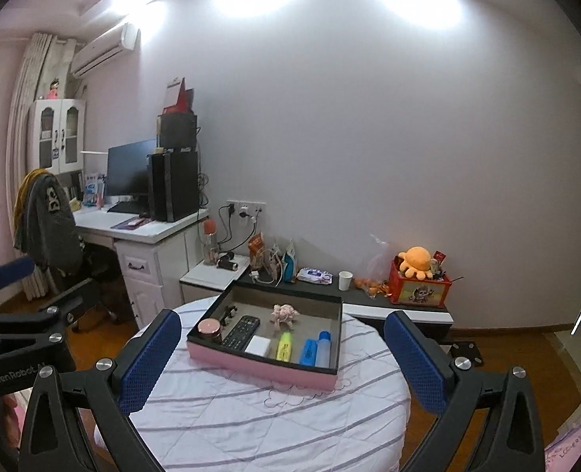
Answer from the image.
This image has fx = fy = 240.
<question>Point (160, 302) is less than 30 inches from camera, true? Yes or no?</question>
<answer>no</answer>
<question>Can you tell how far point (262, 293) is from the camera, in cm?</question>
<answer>59.5 centimetres</answer>
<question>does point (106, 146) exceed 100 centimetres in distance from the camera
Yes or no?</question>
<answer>yes</answer>
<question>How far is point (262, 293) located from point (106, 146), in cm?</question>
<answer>192.8 centimetres</answer>
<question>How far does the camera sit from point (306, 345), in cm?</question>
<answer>45.6 centimetres</answer>
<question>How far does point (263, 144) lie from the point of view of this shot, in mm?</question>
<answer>1291 millimetres</answer>
